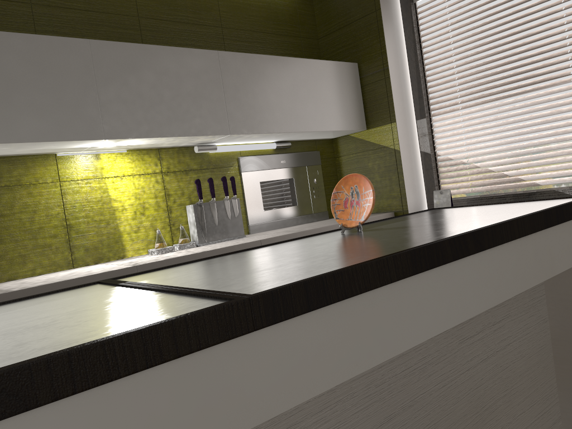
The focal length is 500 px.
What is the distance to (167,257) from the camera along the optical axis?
2201mm

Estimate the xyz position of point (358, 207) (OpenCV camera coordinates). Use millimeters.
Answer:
(239, -23, 1625)

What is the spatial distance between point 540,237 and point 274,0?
96.9 inches

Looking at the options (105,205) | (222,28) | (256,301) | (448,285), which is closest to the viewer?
(256,301)

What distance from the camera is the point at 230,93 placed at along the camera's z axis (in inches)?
100

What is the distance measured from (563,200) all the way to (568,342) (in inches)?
21.1

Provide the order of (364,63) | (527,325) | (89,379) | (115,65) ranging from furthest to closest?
(364,63), (115,65), (527,325), (89,379)

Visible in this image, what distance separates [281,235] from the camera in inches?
99.9

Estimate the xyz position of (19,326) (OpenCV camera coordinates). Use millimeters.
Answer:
(-437, 184, 813)

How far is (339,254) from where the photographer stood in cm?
113

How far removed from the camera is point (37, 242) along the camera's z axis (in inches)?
88.2

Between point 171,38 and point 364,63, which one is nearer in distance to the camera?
point 171,38

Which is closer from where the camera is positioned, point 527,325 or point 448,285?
point 448,285

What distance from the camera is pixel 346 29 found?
324 centimetres

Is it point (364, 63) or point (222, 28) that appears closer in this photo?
point (222, 28)

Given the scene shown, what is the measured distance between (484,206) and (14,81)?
1.89 m

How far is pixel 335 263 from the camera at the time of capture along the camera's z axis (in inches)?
39.6

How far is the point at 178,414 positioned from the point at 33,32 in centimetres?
220

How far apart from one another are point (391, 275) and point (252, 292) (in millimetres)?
303

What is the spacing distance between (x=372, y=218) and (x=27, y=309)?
89.0 inches

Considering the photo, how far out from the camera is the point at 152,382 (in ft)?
2.15

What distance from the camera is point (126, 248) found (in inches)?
98.2

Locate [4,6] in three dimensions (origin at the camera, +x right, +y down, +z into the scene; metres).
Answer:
(-1.26, -0.93, 2.22)
